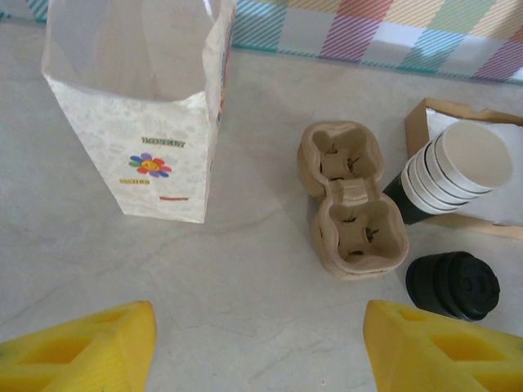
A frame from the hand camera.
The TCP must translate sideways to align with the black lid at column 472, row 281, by 277 millimeters to the right.
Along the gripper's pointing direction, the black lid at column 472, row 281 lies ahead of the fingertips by 250 millimeters.
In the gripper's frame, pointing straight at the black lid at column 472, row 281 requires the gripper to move down.
